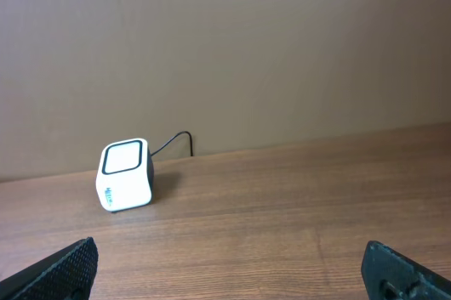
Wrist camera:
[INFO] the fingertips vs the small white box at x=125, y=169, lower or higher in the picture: lower
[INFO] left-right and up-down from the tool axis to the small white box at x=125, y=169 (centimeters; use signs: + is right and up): -18.6, -15.9
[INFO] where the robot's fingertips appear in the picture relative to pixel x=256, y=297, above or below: above
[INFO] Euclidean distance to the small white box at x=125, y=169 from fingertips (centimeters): 43.3
